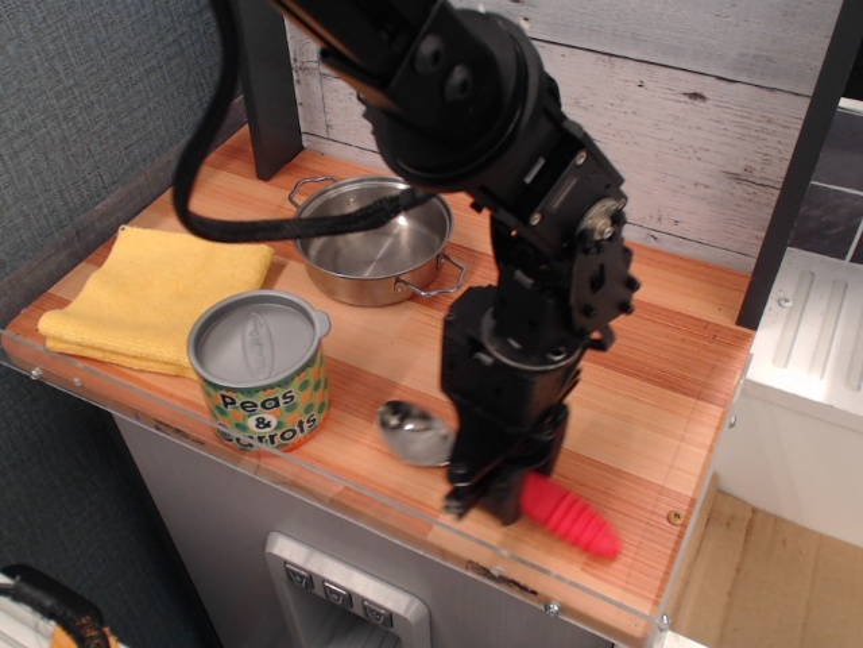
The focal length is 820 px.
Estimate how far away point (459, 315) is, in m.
0.34
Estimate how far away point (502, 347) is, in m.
0.32
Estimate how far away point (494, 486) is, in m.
0.36
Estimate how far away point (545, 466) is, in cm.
39.8
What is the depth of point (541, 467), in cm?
40.0
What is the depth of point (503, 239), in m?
0.31
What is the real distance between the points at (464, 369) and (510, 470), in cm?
4.8
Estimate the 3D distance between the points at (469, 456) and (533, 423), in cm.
3.1
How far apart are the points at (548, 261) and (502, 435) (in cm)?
8.2
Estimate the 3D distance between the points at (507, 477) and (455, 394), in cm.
4.2
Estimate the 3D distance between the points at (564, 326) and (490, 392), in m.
0.05
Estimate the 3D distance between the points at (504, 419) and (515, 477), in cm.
2.5
